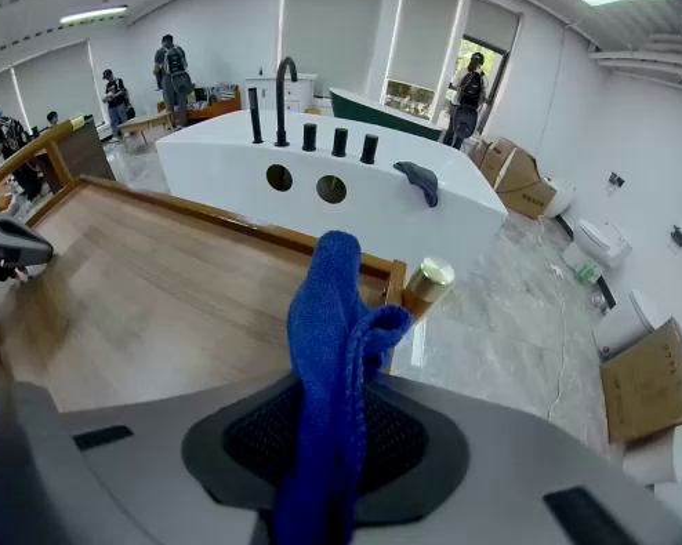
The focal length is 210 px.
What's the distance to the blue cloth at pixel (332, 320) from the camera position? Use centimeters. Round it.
About 10 cm
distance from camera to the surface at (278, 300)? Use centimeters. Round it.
About 14 cm
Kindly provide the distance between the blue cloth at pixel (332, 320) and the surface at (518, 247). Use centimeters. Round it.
About 214 cm
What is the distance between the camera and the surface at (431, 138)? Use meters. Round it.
About 1.76 m
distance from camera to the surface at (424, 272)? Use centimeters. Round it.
About 12 cm
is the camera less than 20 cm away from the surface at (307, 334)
Yes
